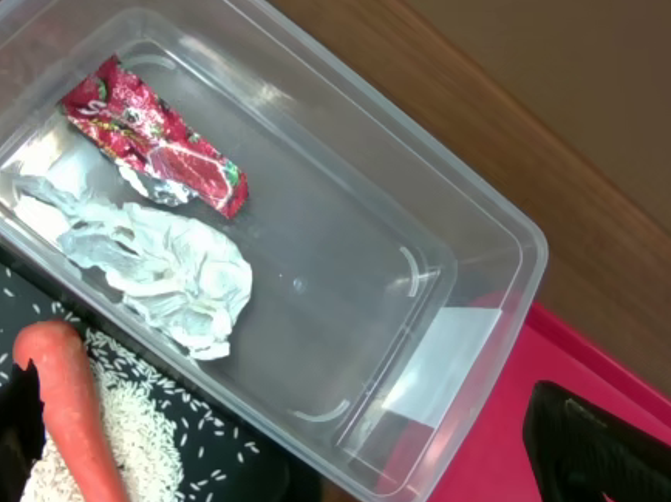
the carrot lateral offset from jaws: left by 13 cm
the red wrapper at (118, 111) lateral offset from the fingertips: left by 11 cm
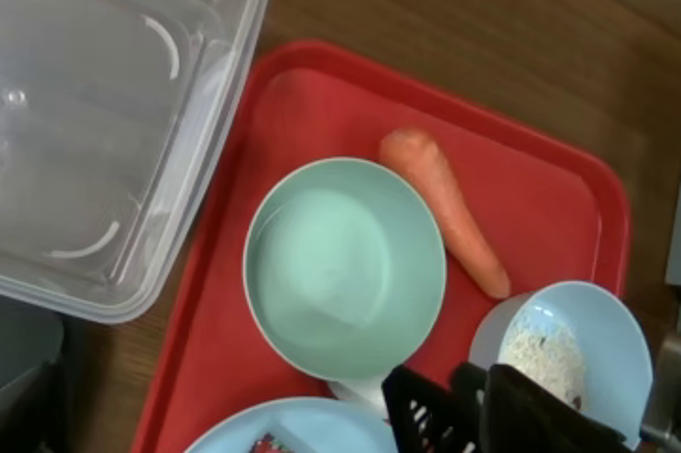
the pale green bowl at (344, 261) lateral offset from jaws: right by 4 cm
the red tray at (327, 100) lateral offset from the fingertips: right by 3 cm
